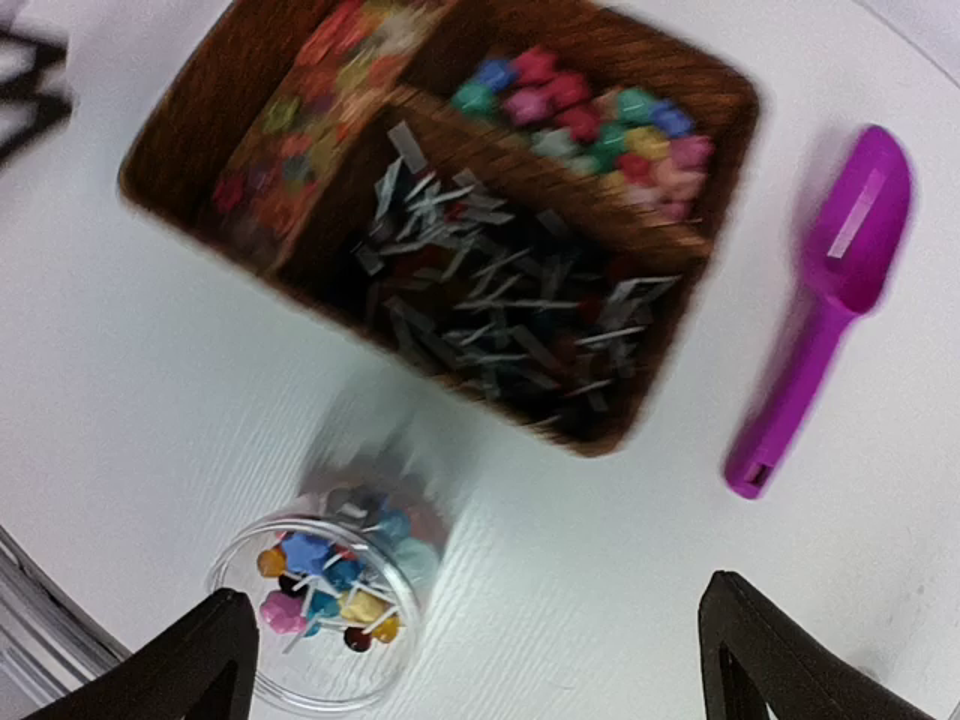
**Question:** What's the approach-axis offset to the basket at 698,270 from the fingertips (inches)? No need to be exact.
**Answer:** 5 in.

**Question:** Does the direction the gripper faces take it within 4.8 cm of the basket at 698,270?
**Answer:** No.

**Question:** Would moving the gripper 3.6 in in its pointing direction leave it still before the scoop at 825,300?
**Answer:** Yes.

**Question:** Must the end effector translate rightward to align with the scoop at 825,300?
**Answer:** Yes.

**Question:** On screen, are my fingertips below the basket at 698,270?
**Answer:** Yes.

